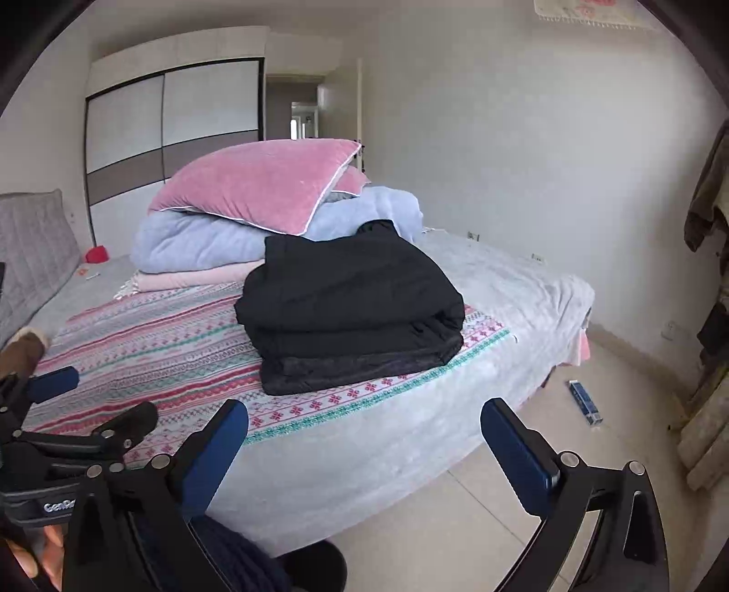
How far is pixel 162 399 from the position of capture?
340 mm

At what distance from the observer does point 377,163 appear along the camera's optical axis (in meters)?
2.553

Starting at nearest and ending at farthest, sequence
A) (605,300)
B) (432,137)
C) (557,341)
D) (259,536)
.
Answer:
(259,536), (557,341), (605,300), (432,137)

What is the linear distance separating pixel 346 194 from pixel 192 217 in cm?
44.6

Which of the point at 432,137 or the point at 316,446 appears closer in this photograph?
the point at 316,446

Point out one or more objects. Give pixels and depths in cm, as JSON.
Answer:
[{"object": "small blue box", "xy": [585, 403], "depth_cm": 91.6}]

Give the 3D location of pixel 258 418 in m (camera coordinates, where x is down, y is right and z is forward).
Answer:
(0.141, -0.148, 0.339)

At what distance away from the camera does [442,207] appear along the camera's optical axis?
216.4 cm

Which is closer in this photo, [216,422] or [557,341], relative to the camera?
[216,422]

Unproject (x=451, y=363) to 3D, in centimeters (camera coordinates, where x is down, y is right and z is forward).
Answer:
(8.2, 14.0, 44.4)

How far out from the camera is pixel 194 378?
0.391 m

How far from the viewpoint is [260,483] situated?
0.934 feet

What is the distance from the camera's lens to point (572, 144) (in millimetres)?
1122

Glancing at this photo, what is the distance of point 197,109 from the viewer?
153.7 centimetres

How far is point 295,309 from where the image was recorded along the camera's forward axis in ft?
1.032

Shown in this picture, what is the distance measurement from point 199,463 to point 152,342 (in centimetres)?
55.2

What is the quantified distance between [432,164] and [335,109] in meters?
1.636

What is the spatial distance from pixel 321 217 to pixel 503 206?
64.02 inches
